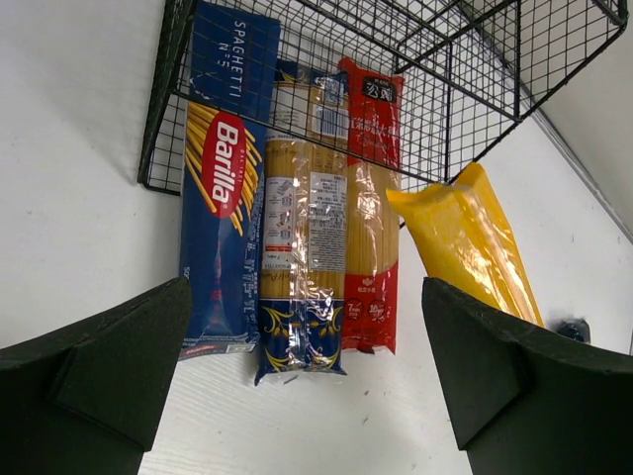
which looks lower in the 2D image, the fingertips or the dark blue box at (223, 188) The fingertips
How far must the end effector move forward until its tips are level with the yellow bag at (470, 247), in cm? 8.5
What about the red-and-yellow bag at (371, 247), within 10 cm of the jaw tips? Nope
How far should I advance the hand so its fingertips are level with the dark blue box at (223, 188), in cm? 12.3
